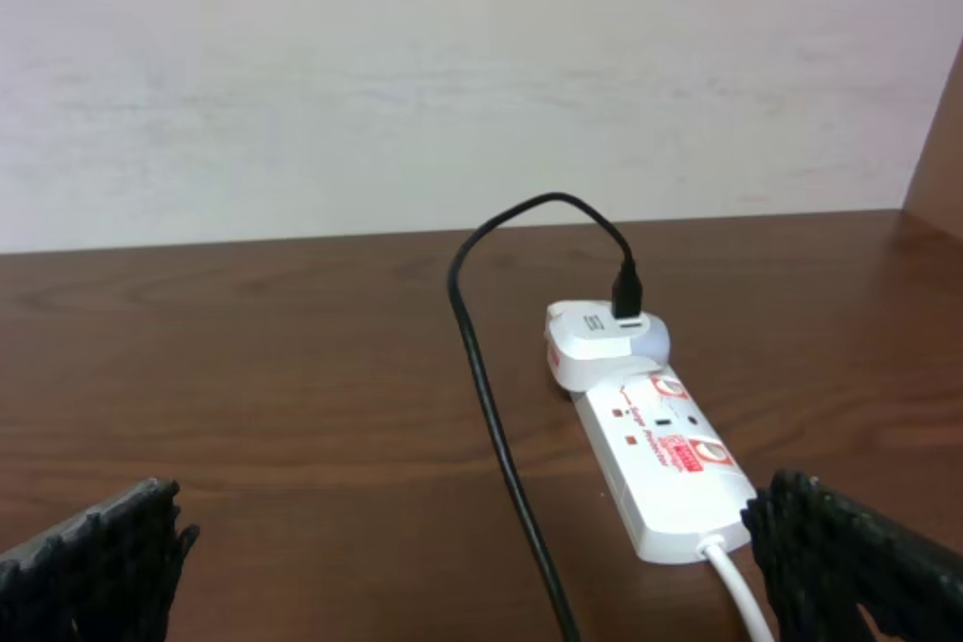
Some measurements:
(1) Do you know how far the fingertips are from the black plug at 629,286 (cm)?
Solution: 28.0cm
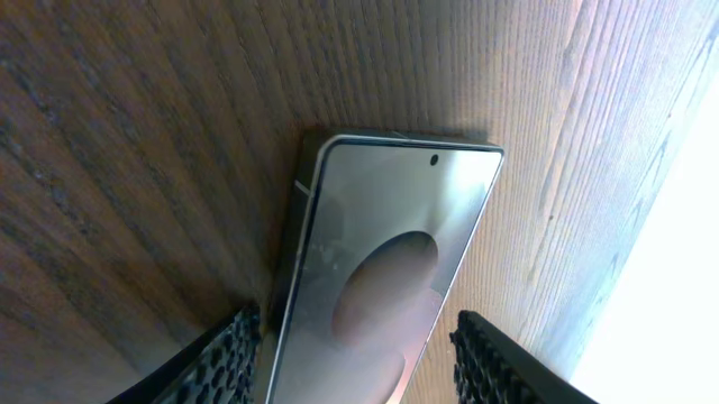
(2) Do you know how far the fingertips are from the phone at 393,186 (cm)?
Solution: 3.9cm
